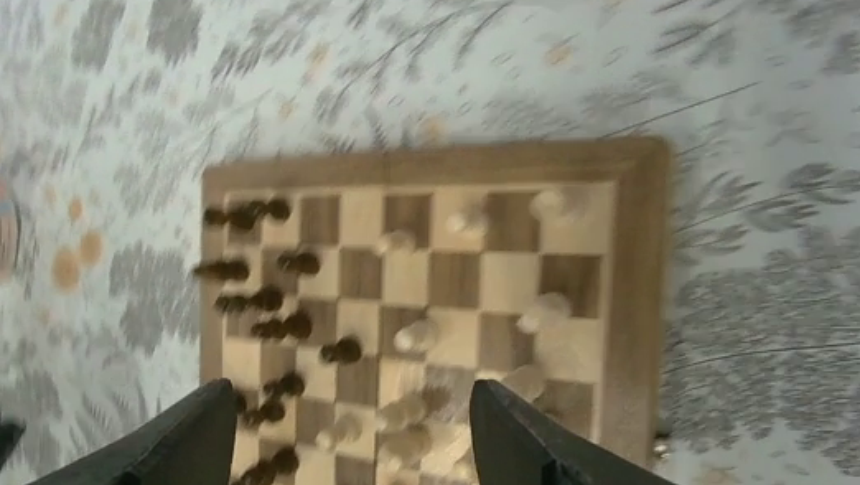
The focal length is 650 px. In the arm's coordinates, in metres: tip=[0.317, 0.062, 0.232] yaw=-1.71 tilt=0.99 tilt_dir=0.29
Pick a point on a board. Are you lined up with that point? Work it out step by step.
Board: at (468, 281)
Spot straight below the gripper: (565, 347)
Error right in the image ≈ -0.049 m
Error up in the image ≈ 0.033 m
Image right, in the arm's axes = (cos(yaw), sin(yaw)) = (cos(-1.71), sin(-1.71)) = (-0.139, -0.990)
Image up, in the arm's axes = (-sin(yaw), cos(yaw)) = (0.990, -0.139)
Move = error right * image right + error up * image up = -0.049 * (-0.139, -0.990) + 0.033 * (0.990, -0.139) = (0.039, 0.044) m
Target = tip + move = (0.317, 0.062) + (0.039, 0.044) = (0.356, 0.106) m
Length of the move = sqrt(0.039^2 + 0.044^2) = 0.059 m
Lined up (within 0.02 m)? 0.059 >= 0.02, so no
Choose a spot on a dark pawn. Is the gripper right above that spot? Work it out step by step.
Dark pawn: at (346, 350)
Spot straight below the gripper: (565, 347)
Error right in the image ≈ -0.120 m
Error up in the image ≈ -0.005 m
Image right, in the arm's axes = (cos(yaw), sin(yaw)) = (cos(-1.71), sin(-1.71)) = (-0.139, -0.990)
Image up, in the arm's axes = (-sin(yaw), cos(yaw)) = (0.990, -0.139)
Move = error right * image right + error up * image up = -0.120 * (-0.139, -0.990) + (-0.005) * (0.990, -0.139) = (0.012, 0.119) m
Target = tip + move = (0.317, 0.062) + (0.012, 0.119) = (0.329, 0.181) m
Length of the move = sqrt(0.012^2 + 0.119^2) = 0.120 m
Lined up (within 0.02 m)? 0.120 >= 0.02, so no
